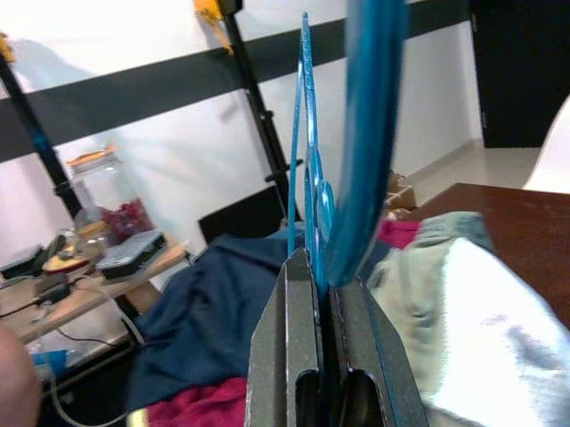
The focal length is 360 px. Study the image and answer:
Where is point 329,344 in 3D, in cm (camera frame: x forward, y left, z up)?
(7.5, -0.9, -2.9)

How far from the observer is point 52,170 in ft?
3.212

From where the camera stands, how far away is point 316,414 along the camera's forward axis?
0.067m

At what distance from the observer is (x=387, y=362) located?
70 millimetres

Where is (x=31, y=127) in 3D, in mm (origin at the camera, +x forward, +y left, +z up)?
(954, 675, 215)

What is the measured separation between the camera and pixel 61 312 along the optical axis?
0.750 m

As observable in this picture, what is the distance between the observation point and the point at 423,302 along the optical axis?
0.918 ft

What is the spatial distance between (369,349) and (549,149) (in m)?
1.121

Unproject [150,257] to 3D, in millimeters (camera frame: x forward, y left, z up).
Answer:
(835, 313, -115)

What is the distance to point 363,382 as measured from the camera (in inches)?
2.60

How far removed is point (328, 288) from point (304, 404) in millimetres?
27

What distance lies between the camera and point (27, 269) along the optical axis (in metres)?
0.931

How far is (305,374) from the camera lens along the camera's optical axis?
6.6cm

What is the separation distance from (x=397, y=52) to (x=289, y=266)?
0.180 feet

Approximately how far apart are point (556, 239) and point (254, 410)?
550 millimetres

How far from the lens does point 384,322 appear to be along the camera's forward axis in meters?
0.078

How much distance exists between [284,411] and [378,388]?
1.7 centimetres
